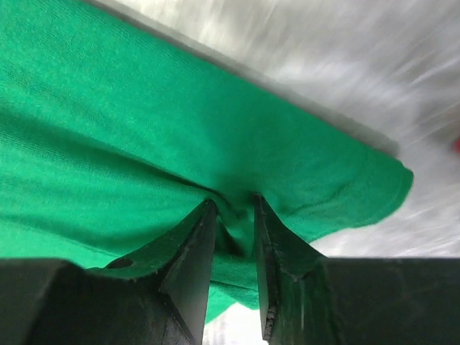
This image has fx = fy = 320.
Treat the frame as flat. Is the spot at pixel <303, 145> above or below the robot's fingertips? The spot at pixel <303, 145> appears above the robot's fingertips in the frame.
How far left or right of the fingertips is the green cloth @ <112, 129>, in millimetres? Centering the tool tip on the green cloth @ <112, 129> calls for a sideways translation of 42 millimetres left.
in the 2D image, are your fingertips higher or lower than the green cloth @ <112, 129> The fingertips are lower in the 2D image.
